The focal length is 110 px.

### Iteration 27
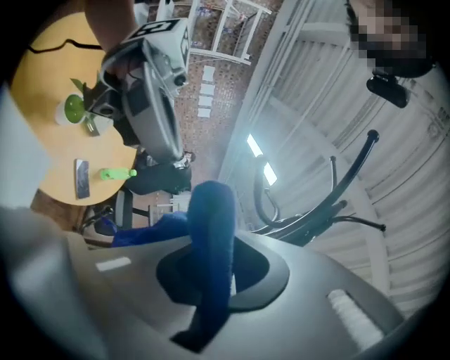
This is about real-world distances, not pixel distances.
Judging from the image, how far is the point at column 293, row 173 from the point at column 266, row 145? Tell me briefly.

Best guess: 1.02 m.

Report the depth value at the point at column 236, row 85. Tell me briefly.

Maybe 1.89 m.

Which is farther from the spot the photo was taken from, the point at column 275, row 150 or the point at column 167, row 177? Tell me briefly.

The point at column 275, row 150, it's more distant.


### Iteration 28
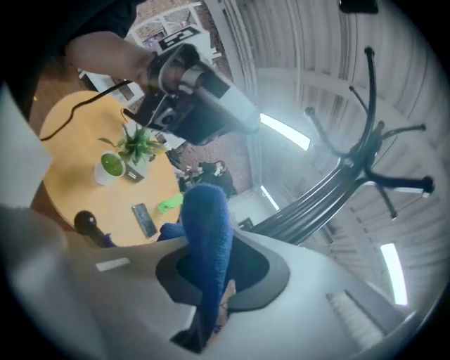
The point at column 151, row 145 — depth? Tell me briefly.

The depth is 0.31 m.

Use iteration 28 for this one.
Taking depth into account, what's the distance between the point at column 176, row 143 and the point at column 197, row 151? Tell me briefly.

The distance is about 2.39 m.

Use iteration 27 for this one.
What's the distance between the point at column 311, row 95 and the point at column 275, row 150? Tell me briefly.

1.26 m or so.

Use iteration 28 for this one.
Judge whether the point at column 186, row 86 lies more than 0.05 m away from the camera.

yes

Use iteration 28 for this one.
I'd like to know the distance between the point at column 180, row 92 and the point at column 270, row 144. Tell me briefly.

Just about 3.28 m.

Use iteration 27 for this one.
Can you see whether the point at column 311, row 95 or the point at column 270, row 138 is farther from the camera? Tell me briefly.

That would be the point at column 270, row 138.

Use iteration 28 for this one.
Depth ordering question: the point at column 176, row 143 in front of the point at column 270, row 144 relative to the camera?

yes

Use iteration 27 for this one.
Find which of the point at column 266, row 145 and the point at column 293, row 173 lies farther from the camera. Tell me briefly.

It would be the point at column 266, row 145.

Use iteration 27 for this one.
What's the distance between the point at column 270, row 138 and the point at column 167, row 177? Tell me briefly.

Roughly 2.26 m in a straight line.

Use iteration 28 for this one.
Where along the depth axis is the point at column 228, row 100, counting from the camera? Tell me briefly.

About 0.10 m from the camera.

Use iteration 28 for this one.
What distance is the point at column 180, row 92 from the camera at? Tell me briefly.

The point at column 180, row 92 sits about 0.11 m away.

